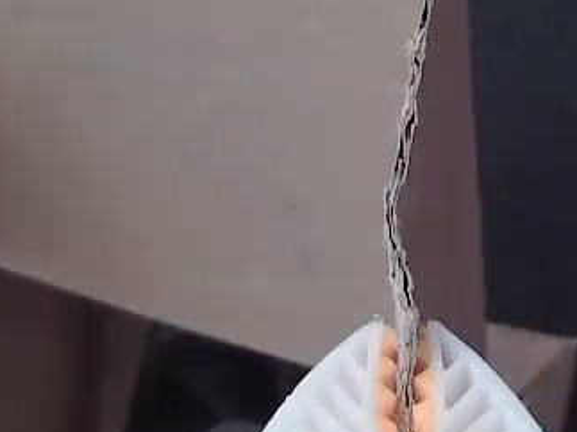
- So which is further, point (22,361) or point (152,136)?
1: point (22,361)
2: point (152,136)
- 1
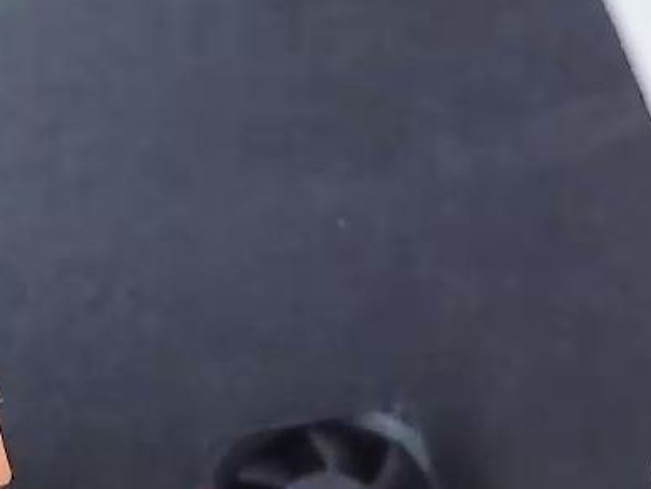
- So which is further, point (156,107) or point (645,314)?
1: point (156,107)
2: point (645,314)
- 1
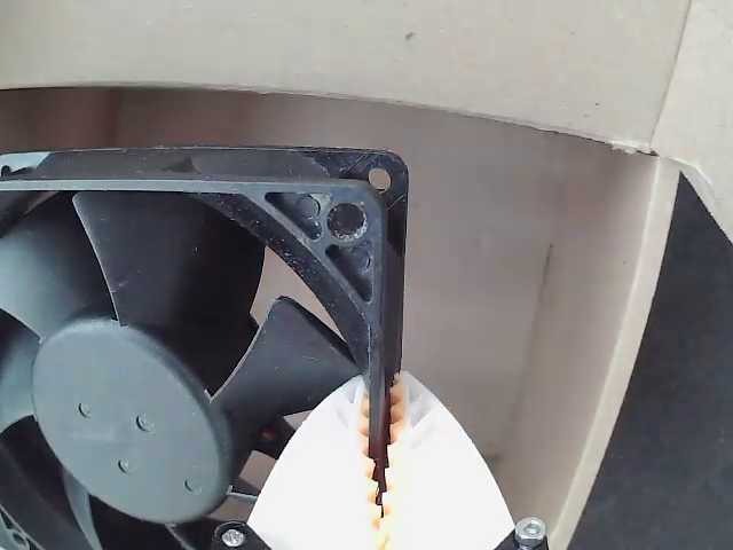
- So which is further, point (346,50) or point (684,375)?
1: point (346,50)
2: point (684,375)
- 2
